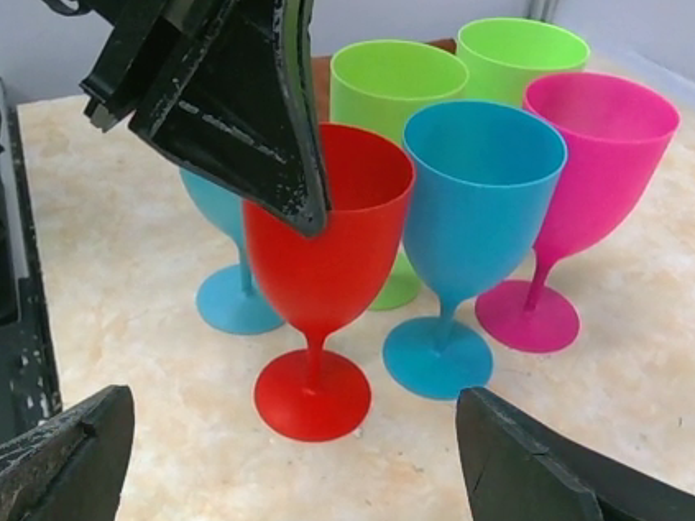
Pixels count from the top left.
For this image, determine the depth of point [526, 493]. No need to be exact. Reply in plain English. About 103 mm from the camera.
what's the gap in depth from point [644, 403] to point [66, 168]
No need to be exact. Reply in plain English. Roughly 171 mm.
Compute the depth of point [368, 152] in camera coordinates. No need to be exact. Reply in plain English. Its depth is about 333 mm.
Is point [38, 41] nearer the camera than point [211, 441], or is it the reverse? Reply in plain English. Going with point [211, 441].
